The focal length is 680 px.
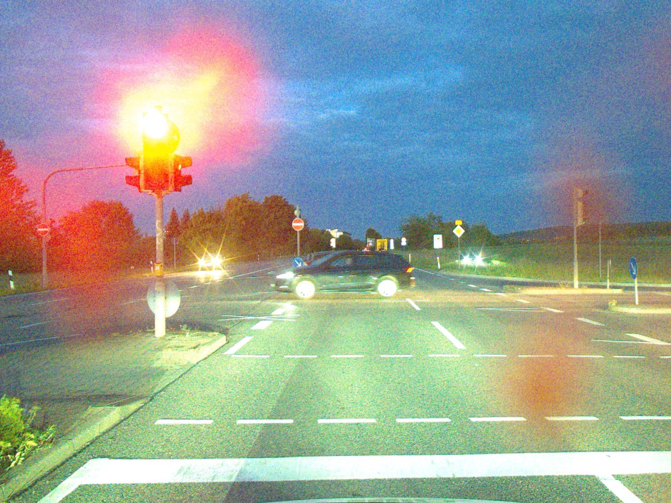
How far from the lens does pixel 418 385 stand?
301 inches

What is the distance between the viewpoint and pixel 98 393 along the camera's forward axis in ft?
23.5

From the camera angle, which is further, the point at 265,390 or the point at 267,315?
the point at 267,315

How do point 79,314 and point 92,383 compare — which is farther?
point 79,314

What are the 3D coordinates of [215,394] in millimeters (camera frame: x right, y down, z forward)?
(-1270, 1448, 7271)

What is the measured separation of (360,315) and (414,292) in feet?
30.3

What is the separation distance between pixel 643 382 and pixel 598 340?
3.91 m

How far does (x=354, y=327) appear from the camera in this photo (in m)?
13.4

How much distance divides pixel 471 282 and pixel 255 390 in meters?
26.1

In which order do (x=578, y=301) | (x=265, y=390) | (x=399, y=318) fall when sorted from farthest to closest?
(x=578, y=301) → (x=399, y=318) → (x=265, y=390)

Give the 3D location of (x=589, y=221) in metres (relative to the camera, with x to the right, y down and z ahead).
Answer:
(9.63, -1.07, 25.34)

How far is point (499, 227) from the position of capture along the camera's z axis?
4489cm

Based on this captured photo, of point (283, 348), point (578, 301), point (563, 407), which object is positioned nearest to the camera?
point (563, 407)

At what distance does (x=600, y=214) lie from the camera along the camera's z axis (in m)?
32.5

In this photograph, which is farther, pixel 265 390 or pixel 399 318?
pixel 399 318

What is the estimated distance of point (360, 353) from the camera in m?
10.1

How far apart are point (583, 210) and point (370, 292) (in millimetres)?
9506

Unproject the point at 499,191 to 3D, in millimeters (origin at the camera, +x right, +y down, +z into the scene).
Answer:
(10992, -3847, 44999)

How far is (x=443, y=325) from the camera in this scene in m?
13.7

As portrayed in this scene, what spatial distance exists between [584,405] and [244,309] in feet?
39.5

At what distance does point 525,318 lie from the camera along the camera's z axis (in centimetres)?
1533

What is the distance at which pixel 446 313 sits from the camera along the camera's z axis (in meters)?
16.6

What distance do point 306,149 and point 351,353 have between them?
25.7m
